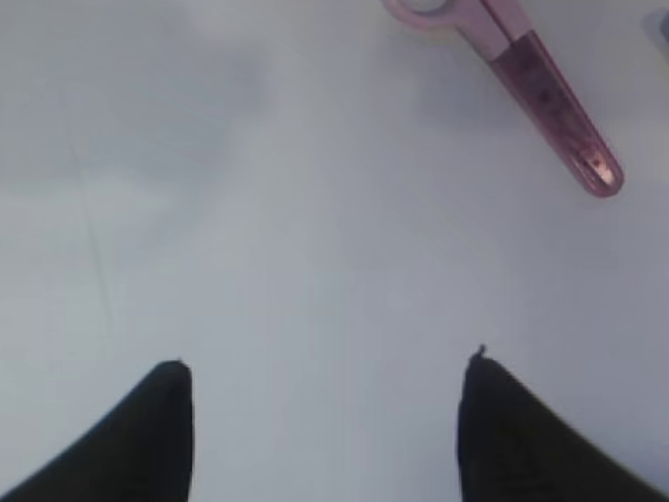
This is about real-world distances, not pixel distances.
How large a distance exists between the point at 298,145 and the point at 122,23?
2.86 inches

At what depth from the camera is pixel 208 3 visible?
0.234m

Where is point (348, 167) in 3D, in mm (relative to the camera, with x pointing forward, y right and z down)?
(251, 5, -31)

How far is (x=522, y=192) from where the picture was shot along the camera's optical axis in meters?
0.261

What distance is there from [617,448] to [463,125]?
14.5cm

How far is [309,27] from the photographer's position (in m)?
0.240

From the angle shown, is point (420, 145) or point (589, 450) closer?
point (589, 450)

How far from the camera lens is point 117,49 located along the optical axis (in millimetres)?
233

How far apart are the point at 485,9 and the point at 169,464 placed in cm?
19.7

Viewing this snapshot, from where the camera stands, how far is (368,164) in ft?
0.826

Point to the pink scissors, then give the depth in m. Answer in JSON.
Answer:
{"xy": [504, 38], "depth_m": 0.243}

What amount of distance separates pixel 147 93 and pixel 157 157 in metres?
0.023

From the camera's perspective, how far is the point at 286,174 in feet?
0.816

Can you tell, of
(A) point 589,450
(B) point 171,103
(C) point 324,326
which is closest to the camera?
(A) point 589,450

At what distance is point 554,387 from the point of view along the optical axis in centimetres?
27.8

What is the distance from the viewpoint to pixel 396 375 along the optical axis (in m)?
0.269

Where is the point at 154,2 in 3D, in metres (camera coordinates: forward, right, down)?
(0.232, -0.061, -0.085)

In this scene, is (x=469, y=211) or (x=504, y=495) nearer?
(x=504, y=495)
